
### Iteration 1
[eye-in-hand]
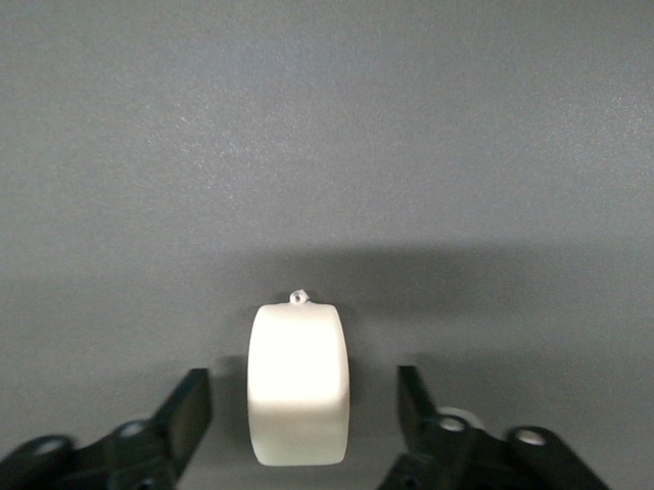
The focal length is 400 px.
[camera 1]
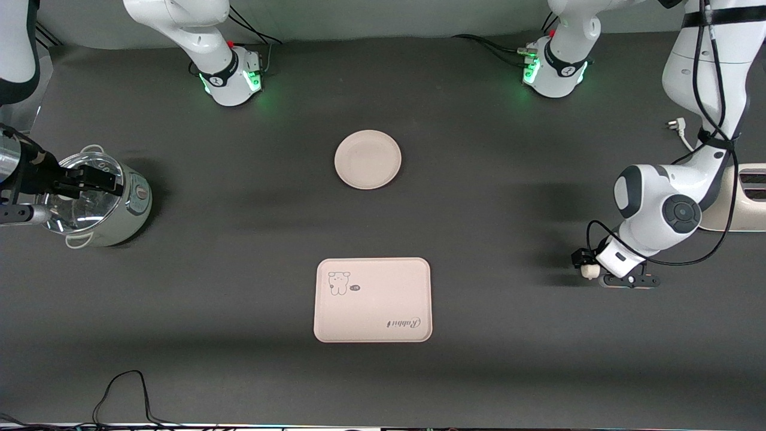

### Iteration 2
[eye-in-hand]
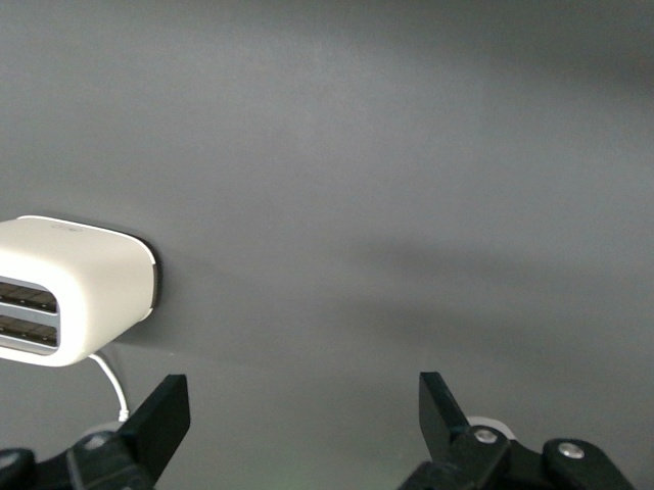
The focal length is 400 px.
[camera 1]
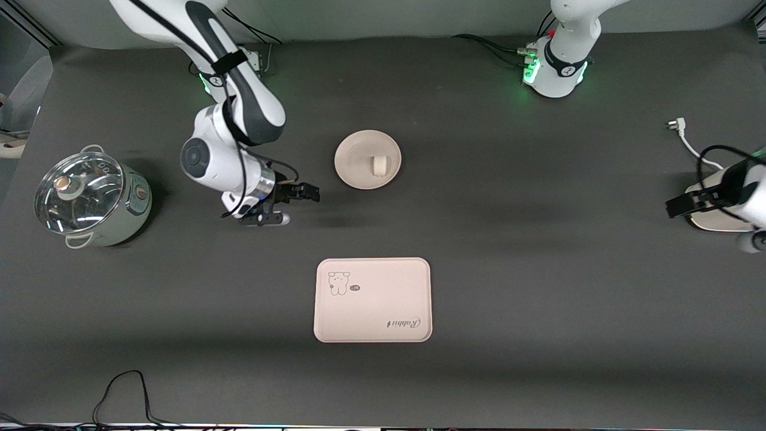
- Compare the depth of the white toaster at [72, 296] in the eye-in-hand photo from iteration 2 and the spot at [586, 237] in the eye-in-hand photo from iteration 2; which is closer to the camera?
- The white toaster at [72, 296] in the eye-in-hand photo from iteration 2.
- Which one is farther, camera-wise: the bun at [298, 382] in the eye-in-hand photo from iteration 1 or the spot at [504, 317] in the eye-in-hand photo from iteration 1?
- The spot at [504, 317] in the eye-in-hand photo from iteration 1.
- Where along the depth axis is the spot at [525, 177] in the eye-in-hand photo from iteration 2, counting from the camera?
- 49.3 cm.
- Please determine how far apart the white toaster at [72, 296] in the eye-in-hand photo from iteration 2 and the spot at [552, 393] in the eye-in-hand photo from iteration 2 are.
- 63.0 cm.
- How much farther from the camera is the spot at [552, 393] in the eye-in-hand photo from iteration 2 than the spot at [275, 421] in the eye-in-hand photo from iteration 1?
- 42.7 cm.
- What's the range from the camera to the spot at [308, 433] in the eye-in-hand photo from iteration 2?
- 62.2 cm.
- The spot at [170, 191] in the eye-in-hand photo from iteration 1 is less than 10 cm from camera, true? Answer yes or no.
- No.
